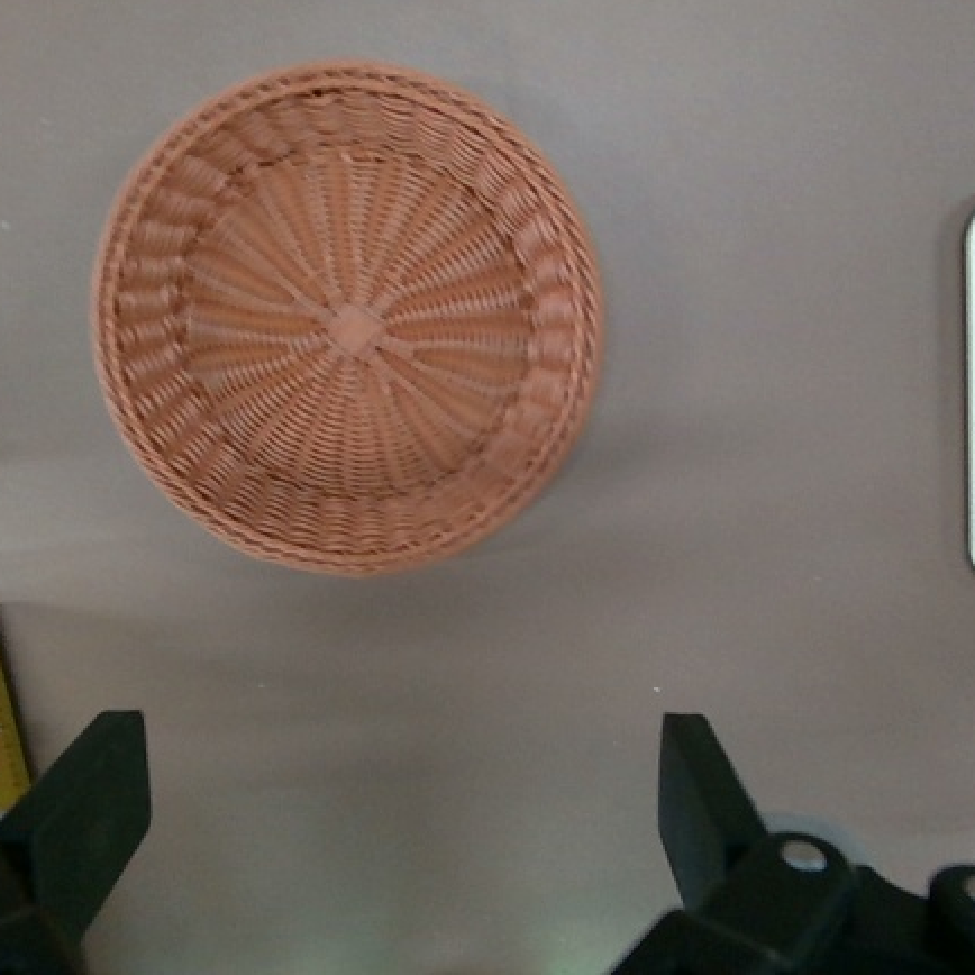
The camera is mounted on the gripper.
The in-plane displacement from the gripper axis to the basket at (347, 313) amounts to 65 millimetres to the left and 71 millimetres up.
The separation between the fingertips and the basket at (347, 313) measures 405 millimetres.
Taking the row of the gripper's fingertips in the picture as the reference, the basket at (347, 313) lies above it.
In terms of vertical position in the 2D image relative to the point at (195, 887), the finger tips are further up.
